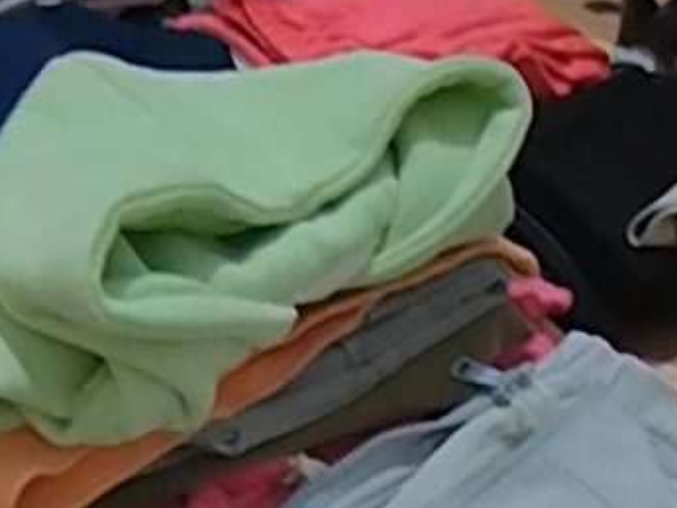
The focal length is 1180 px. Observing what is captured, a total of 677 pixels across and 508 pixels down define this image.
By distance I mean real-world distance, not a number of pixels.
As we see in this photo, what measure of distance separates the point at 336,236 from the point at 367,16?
476mm

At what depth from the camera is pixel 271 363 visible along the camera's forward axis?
0.51m

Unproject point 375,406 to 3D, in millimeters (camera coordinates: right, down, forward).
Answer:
(17, 70, 539)

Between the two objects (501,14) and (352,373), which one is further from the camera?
(501,14)

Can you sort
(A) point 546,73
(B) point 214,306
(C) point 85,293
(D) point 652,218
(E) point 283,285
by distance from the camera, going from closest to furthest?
(C) point 85,293, (B) point 214,306, (E) point 283,285, (D) point 652,218, (A) point 546,73

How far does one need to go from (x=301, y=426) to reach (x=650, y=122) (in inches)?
15.55

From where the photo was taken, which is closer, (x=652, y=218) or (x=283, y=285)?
(x=283, y=285)

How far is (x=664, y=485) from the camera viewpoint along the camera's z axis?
0.50m

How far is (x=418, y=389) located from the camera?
54.8cm

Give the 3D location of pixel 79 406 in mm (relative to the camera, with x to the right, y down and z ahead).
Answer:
(-96, 57, 429)

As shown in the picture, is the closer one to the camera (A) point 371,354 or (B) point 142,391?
(B) point 142,391

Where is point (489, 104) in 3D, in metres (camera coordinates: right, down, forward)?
(0.070, -0.069, 0.558)

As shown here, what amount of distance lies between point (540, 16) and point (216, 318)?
0.59 m

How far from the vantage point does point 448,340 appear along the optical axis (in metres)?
0.56

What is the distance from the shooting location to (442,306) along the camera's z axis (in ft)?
1.84

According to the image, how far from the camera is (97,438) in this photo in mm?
434

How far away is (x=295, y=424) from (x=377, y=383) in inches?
1.83

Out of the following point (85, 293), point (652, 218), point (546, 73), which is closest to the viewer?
point (85, 293)

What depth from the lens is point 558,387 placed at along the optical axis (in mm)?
549

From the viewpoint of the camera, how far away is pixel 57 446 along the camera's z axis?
0.43 m

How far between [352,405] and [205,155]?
131mm

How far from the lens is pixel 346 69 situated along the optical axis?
23.06 inches

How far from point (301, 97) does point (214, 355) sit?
0.18 m
